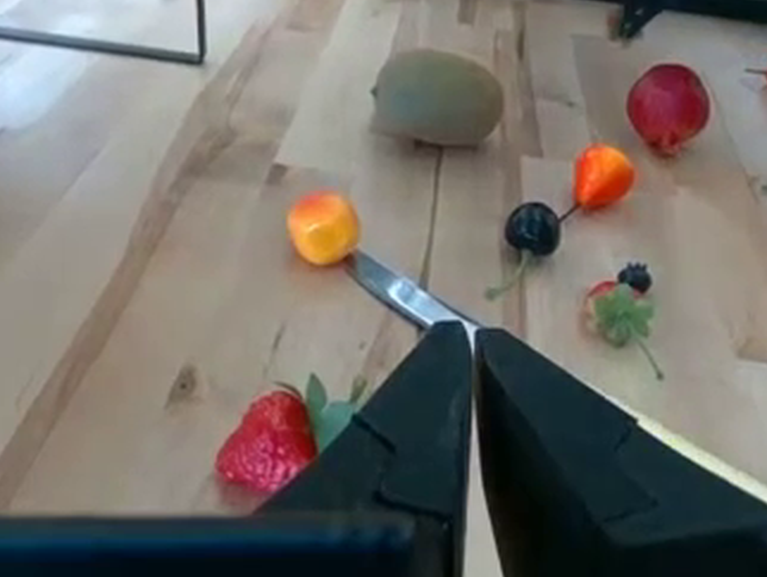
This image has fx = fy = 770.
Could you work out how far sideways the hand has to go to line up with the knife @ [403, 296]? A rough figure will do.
Left: 1 cm
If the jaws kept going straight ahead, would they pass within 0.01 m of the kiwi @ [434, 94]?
No
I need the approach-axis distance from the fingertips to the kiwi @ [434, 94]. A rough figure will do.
32 cm
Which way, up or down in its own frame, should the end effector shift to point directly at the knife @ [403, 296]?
Down
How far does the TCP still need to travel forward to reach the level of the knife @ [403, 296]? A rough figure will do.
20 cm
